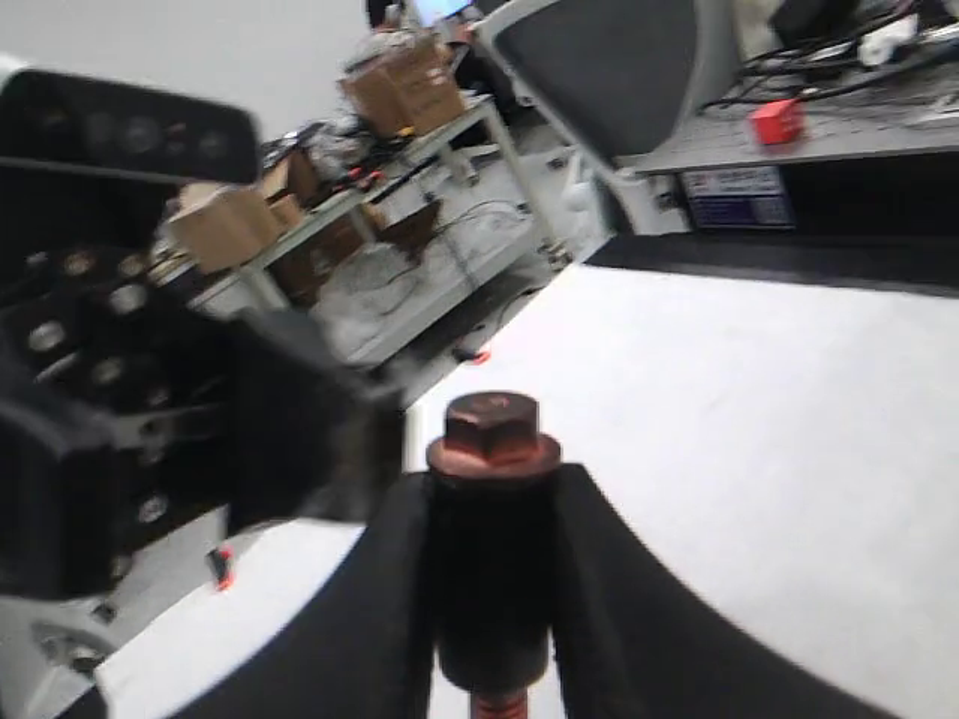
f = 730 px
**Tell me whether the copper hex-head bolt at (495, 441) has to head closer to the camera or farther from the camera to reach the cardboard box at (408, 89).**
farther

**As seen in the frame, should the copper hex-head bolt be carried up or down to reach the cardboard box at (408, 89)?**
up

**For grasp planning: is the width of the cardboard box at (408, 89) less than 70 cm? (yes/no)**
Yes.

